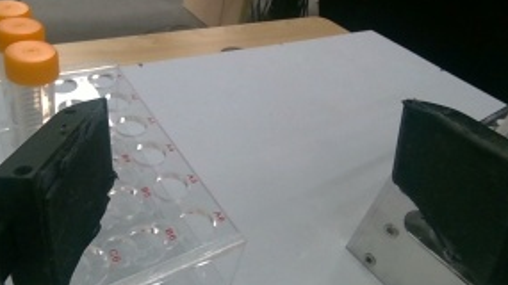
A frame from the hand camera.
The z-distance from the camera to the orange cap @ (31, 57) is 155 millimeters.
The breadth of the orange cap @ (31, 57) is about 20 millimeters.
